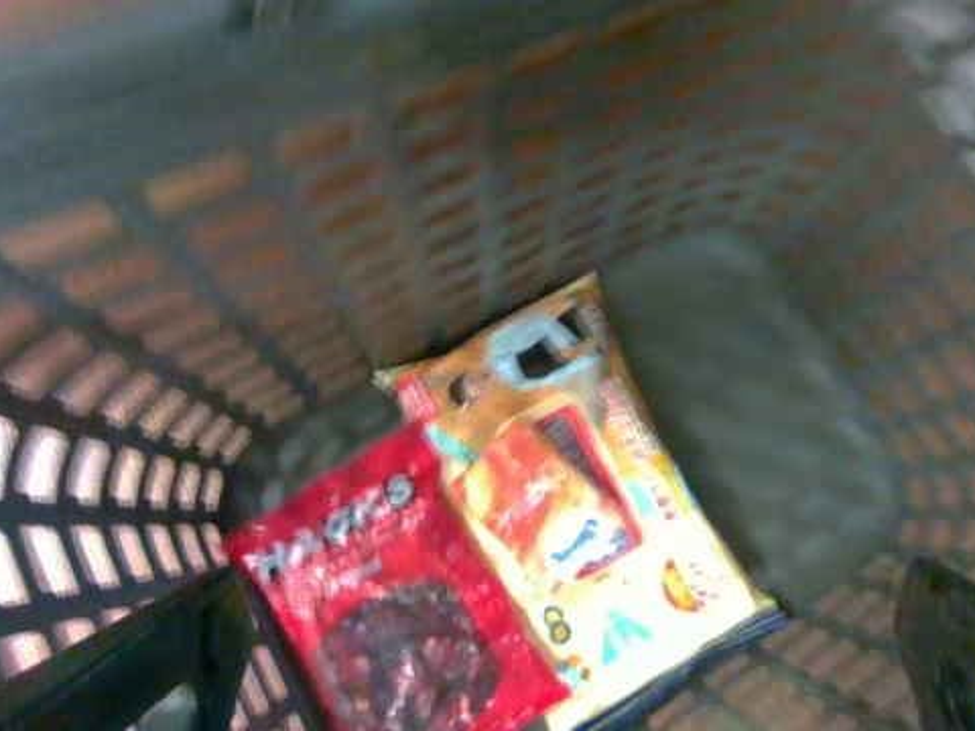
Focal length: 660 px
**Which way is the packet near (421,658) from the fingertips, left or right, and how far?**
Approximately 7.8 cm to the left.

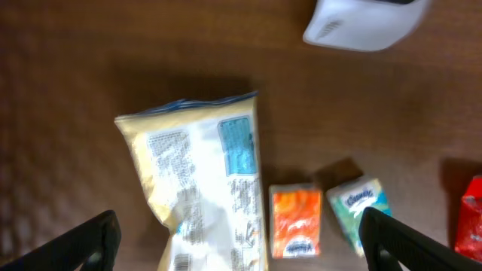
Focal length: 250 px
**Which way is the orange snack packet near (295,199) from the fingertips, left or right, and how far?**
Approximately 5.8 cm to the right.

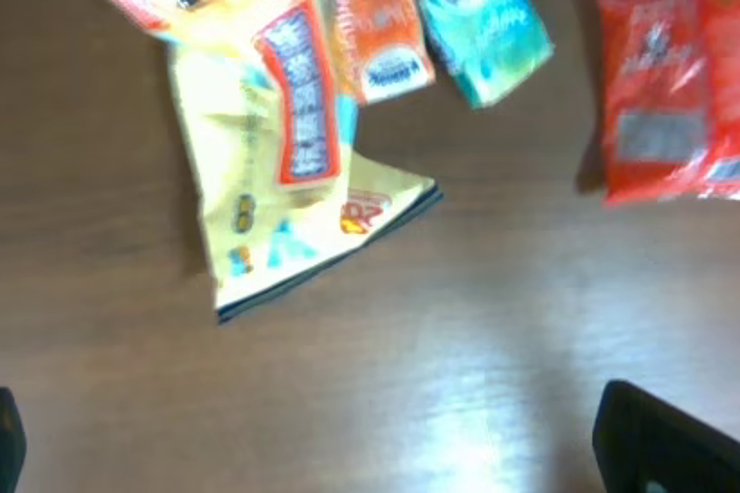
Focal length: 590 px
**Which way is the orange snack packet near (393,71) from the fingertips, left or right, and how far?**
Approximately 4.3 cm to the right.

